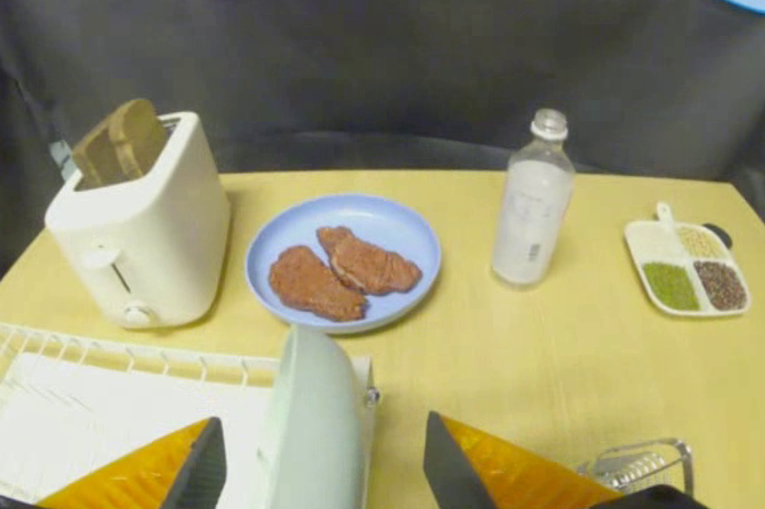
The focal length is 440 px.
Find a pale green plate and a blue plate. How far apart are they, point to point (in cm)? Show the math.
Pale green plate: at (301, 499), depth ≈ 9.5 cm
Blue plate: at (285, 237), depth ≈ 50.3 cm
Difference in the image plane ≈ 10.7 cm
Depth difference = 50.3 - 9.5 = 40.8 cm
Total distance = √(difference in the image plane² + depth difference²) = √(10.7² + 40.8²) = 42.2 cm
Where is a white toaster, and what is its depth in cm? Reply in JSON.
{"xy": [141, 224], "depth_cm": 33.5}
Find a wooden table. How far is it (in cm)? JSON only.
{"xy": [601, 373], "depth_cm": 32.0}
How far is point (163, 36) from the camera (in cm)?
60.5
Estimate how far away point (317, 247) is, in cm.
49.0
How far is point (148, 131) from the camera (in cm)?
41.3
